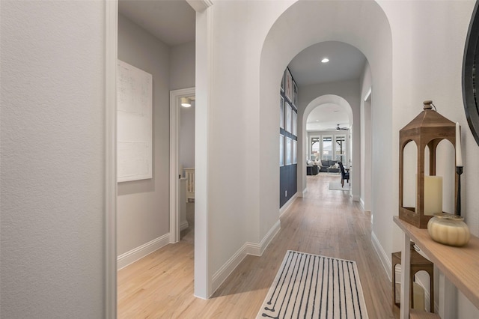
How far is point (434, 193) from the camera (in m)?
1.219
